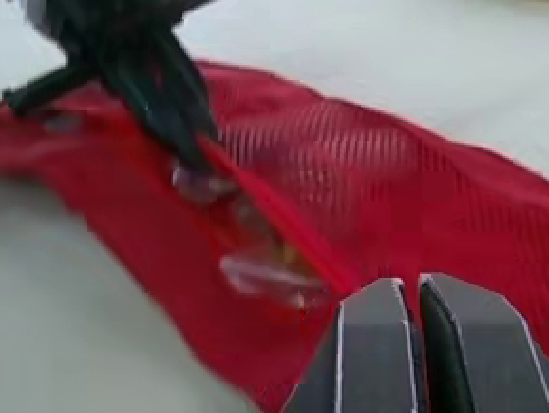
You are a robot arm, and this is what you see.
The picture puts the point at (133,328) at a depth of 28.8 cm.
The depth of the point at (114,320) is 29.3 cm.
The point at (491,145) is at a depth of 38.1 cm.
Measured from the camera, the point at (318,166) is 33.7 cm away.
